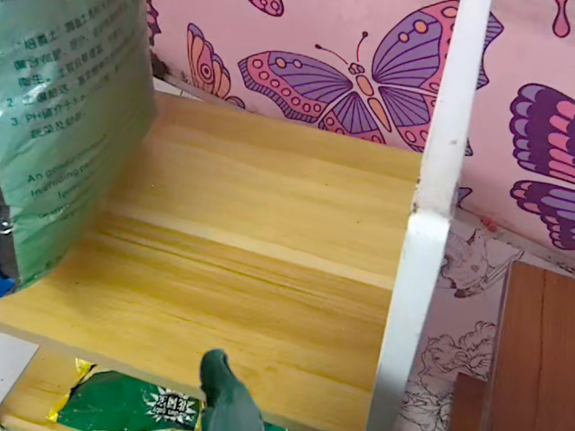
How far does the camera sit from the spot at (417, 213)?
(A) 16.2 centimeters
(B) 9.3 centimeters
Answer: A
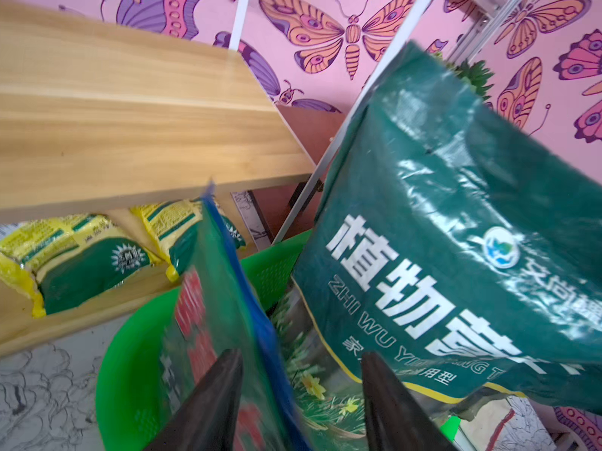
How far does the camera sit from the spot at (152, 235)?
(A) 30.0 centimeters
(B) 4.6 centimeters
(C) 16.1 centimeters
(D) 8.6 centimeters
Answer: A
